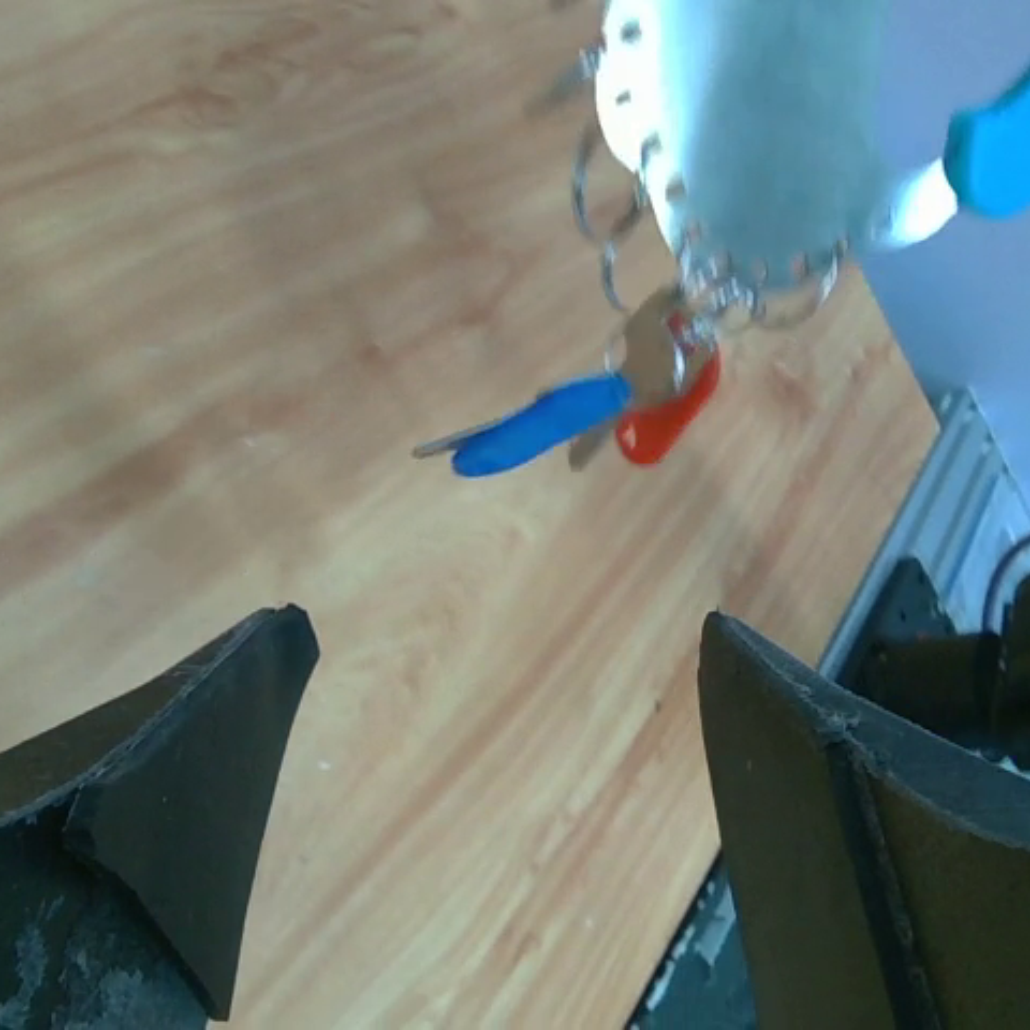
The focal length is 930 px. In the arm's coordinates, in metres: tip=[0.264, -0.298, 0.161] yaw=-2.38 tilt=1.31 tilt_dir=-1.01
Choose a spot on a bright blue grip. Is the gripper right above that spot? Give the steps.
Bright blue grip: at (1018, 140)
Spot straight below the gripper: (156, 726)
Error right in the picture ≈ 0.073 m
Error up in the picture ≈ 0.096 m
Picture right, in the arm's axes = (cos(yaw), sin(yaw)) = (cos(-2.38), sin(-2.38)) = (-0.724, -0.690)
Picture up, in the arm's axes = (-sin(yaw), cos(yaw)) = (0.690, -0.724)
Move = error right × picture right + error up × picture up = 0.073 × (-0.724, -0.690) + 0.096 × (0.690, -0.724) = (0.013, -0.120) m
Target = tip + move = (0.264, -0.298) + (0.013, -0.120) = (0.277, -0.418) m
Distance to move = √(0.013² + (-0.120)²) = 0.121 m
Lined up (within 0.02 m)? 0.121 ≥ 0.02, so no
